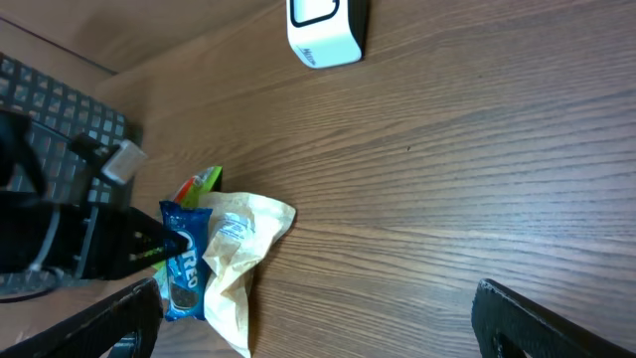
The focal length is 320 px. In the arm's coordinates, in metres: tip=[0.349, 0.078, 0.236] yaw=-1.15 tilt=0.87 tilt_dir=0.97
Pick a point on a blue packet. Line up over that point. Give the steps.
Blue packet: pixel (184, 220)
Spot straight below the gripper: (458, 279)
Offset right in the image ≈ -0.273 m
Offset up in the image ≈ 0.063 m
Image right, in the arm's axes = (cos(yaw), sin(yaw)) = (cos(-1.15), sin(-1.15)) = (0.408, -0.913)
Image up, in the arm's axes = (-sin(yaw), cos(yaw)) = (0.913, 0.408)
Move = offset right × image right + offset up × image up = -0.273 × (0.408, -0.913) + 0.063 × (0.913, 0.408) = (-0.054, 0.275) m
Target = tip + move = (0.349, 0.078) + (-0.054, 0.275) = (0.295, 0.353) m
Length of the move = √((-0.054)² + 0.275²) = 0.280 m
Lined up already (within 0.02 m)? 0.280 ≥ 0.02, so no
